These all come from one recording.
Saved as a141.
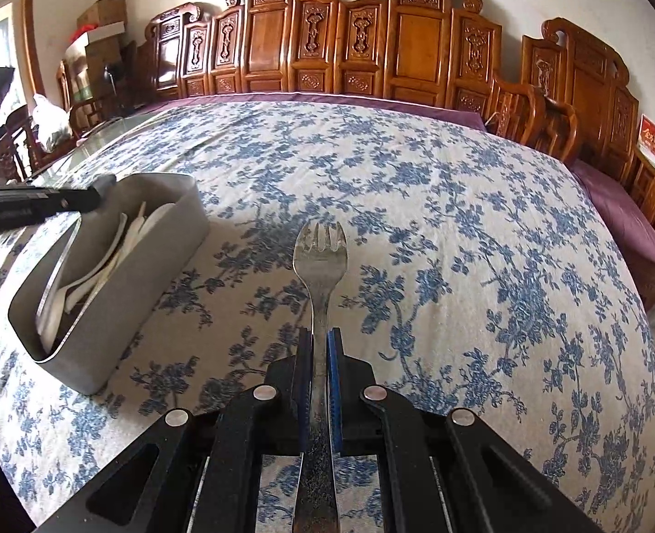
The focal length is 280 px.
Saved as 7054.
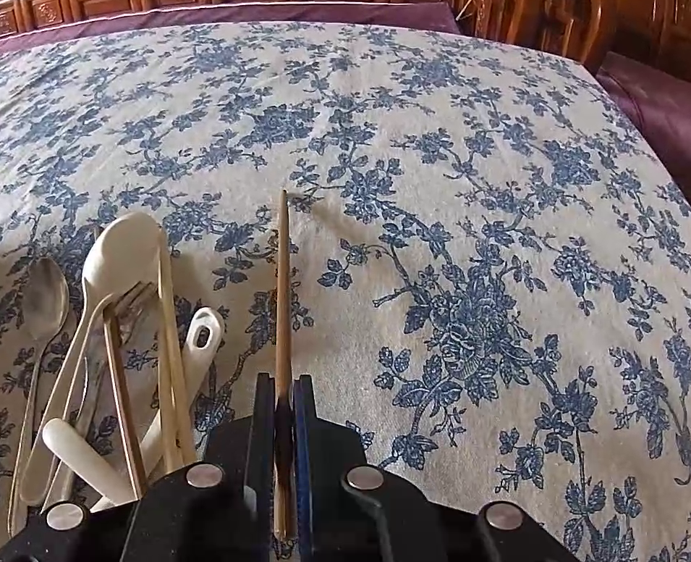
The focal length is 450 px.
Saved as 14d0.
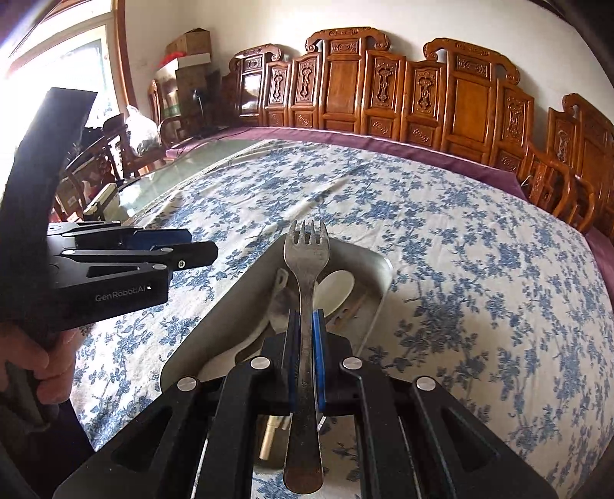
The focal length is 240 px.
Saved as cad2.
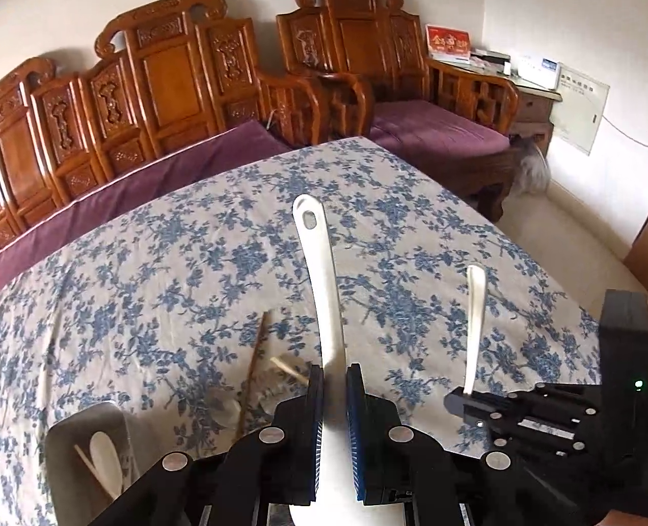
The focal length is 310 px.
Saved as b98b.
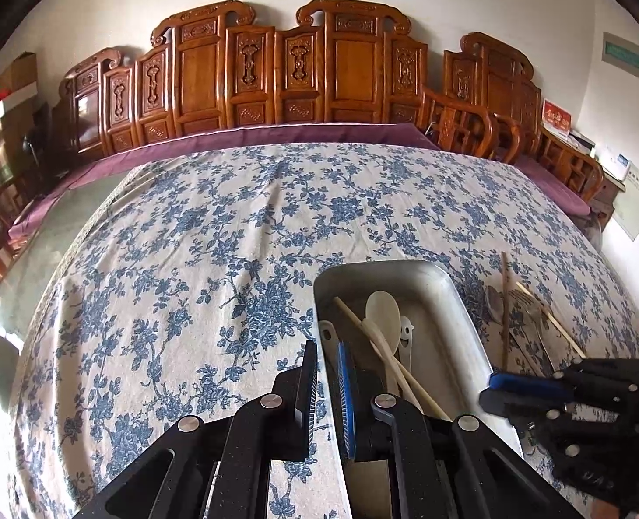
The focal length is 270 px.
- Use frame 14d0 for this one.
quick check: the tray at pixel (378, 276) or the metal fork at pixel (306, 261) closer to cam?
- the metal fork
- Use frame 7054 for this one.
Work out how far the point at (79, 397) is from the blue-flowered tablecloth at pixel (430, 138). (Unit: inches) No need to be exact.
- approx. 11 in
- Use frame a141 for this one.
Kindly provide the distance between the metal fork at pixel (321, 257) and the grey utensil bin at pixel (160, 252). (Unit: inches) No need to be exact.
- approx. 5 in
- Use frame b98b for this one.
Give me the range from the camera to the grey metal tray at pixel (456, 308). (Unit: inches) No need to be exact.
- approx. 8 in
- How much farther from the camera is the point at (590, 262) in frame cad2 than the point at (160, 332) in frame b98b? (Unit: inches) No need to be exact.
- 34 in
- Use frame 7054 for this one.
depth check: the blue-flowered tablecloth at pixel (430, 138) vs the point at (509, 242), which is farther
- the blue-flowered tablecloth at pixel (430, 138)
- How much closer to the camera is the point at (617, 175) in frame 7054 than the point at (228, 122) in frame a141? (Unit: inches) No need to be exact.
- 7 in
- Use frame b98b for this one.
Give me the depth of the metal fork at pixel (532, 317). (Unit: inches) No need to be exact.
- approx. 10 in
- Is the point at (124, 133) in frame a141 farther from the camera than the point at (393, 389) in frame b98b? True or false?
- true
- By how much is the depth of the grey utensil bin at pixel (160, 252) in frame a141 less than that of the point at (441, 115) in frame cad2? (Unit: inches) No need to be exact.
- 36 in
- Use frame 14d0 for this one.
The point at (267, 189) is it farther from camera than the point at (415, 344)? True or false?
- true
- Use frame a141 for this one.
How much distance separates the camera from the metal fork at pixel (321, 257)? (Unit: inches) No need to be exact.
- approx. 6 in
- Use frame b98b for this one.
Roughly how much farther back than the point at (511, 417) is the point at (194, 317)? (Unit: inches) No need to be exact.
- approx. 6 in
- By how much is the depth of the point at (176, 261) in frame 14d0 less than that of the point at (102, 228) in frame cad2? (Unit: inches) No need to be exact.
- 15 in
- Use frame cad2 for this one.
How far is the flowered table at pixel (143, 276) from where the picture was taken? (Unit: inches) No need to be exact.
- approx. 16 in
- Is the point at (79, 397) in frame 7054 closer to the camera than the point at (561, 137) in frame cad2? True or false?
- true
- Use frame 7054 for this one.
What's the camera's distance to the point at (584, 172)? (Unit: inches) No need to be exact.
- approx. 12 in
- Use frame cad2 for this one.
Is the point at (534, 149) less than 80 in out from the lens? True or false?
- true
